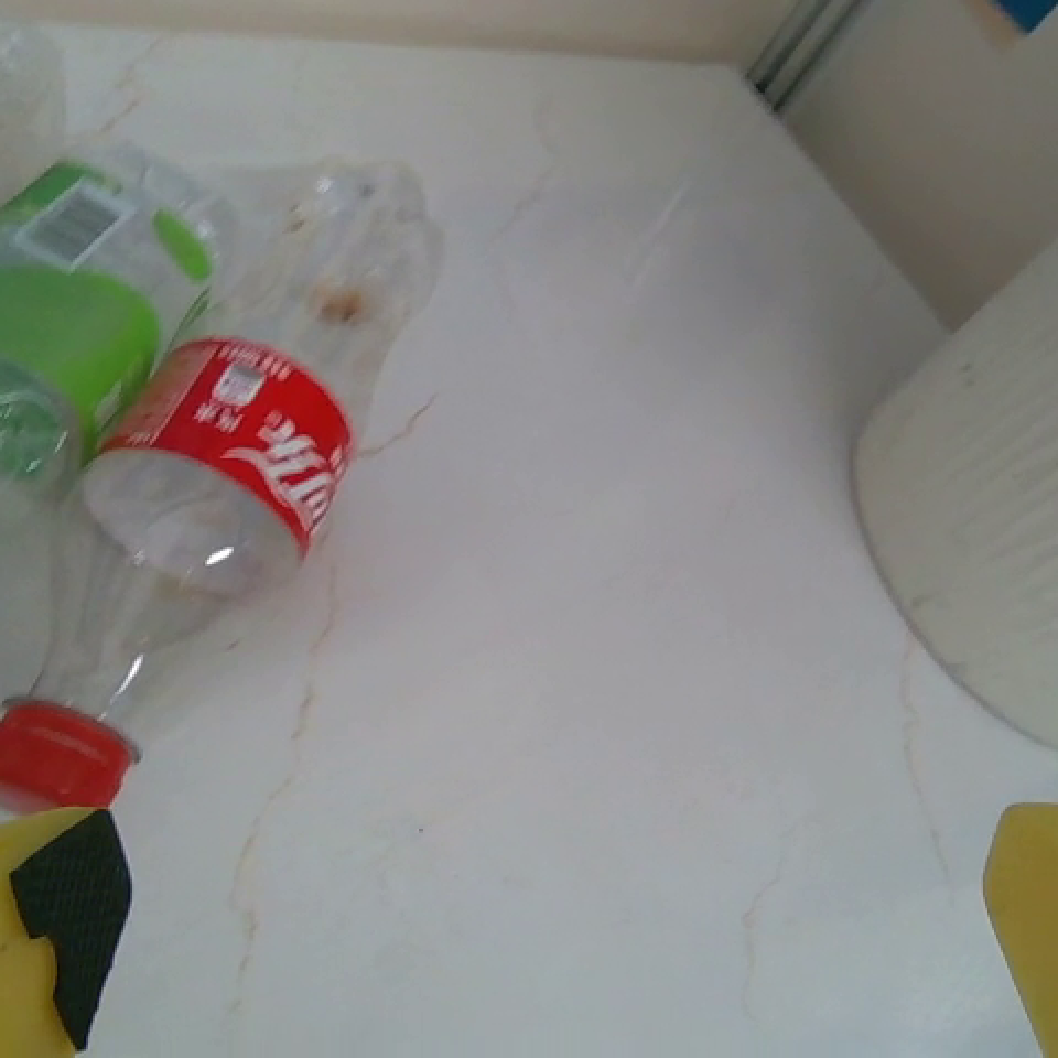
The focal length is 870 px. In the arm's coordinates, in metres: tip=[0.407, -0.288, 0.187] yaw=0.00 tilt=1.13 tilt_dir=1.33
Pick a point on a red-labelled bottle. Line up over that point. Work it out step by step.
Red-labelled bottle: at (219, 497)
Spot straight below the gripper: (255, 1017)
Error right in the image ≈ -0.041 m
Error up in the image ≈ 0.106 m
Image right, in the arm's axes = (cos(yaw), sin(yaw)) = (cos(0.00), sin(0.00)) = (1.000, 0.000)
Image up, in the arm's axes = (-sin(yaw), cos(yaw)) = (0.000, 1.000)
Move = error right * image right + error up * image up = -0.041 * (1.000, 0.000) + 0.106 * (0.000, 1.000) = (-0.041, 0.106) m
New position = tip + move = (0.407, -0.288) + (-0.041, 0.106) = (0.366, -0.182) m
Length of the move = sqrt((-0.041)^2 + 0.106^2) = 0.114 m
Already lined up (within 0.02 m)? 0.114 >= 0.02, so no
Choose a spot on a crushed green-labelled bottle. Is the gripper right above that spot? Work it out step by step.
Crushed green-labelled bottle: at (42, 331)
Spot straight below the gripper: (255, 1017)
Error right in the image ≈ -0.092 m
Error up in the image ≈ 0.142 m
Image right, in the arm's axes = (cos(yaw), sin(yaw)) = (cos(0.00), sin(0.00)) = (1.000, 0.000)
Image up, in the arm's axes = (-sin(yaw), cos(yaw)) = (0.000, 1.000)
Move = error right * image right + error up * image up = -0.092 * (1.000, 0.000) + 0.142 * (0.000, 1.000) = (-0.092, 0.142) m
New position = tip + move = (0.407, -0.288) + (-0.092, 0.142) = (0.315, -0.146) m
Length of the move = sqrt((-0.092)^2 + 0.142^2) = 0.169 m
Lined up (within 0.02 m)? 0.169 >= 0.02, so no
